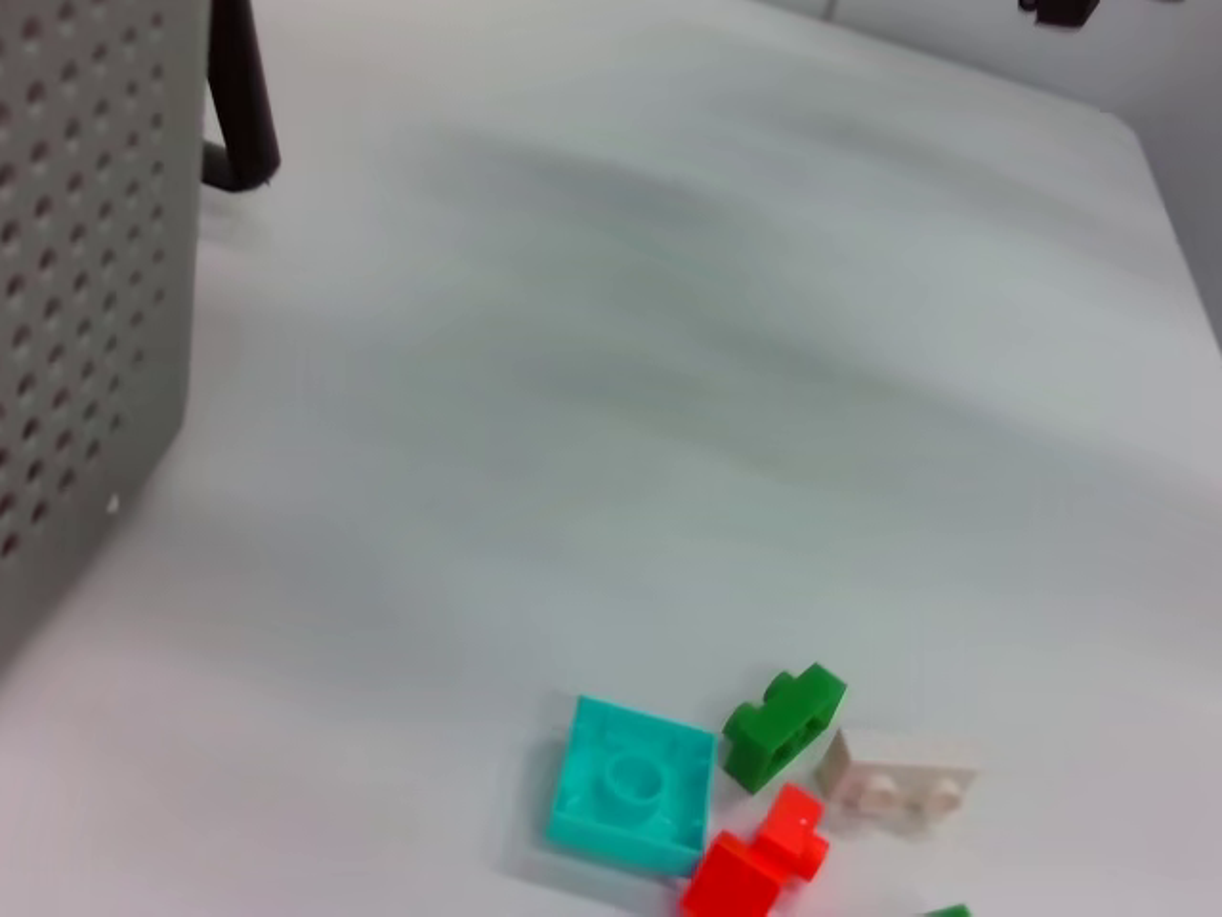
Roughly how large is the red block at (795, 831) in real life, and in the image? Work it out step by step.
Actual size ≈ 1.4 cm
Edges: (768, 815), (827, 851)
Size in the image = √((827 - 768)² + (851 - 815)²) = 69 px
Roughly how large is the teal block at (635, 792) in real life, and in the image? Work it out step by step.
Actual size ≈ 3.3 cm
Edges: (619, 863), (654, 716)
Size in the image = √((654 - 619)² + (863 - 716)²) = 151 px
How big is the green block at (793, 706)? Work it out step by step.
Actual size ≈ 3.4 cm
Edges: (725, 769), (831, 673)
Size in the image = √((831 - 725)² + (769 - 673)²) = 143 px
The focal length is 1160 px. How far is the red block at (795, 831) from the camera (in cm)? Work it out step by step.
Distance = focal length · actual size / size in the image = 1160 · 1.4 / 69 = 23.5 cm
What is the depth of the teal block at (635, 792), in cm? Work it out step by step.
Distance = focal length · actual size / size in the image = 1160 · 3.3 / 151 = 25.4 cm
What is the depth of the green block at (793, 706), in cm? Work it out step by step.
Distance = focal length · actual size / size in the image = 1160 · 3.4 / 143 = 27.6 cm
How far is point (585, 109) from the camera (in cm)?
53.0
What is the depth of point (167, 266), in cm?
25.3
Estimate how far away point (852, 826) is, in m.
0.259
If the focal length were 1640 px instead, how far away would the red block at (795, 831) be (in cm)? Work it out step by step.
Distance = focal length · actual size / size in the image = 1640 · 1.4 / 69 = 33.3 cm
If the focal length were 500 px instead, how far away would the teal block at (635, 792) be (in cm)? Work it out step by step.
Distance = focal length · actual size / size in the image = 500 · 3.3 / 151 = 10.9 cm
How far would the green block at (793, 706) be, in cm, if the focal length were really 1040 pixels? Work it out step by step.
Distance = focal length · actual size / size in the image = 1040 · 3.4 / 143 = 24.7 cm
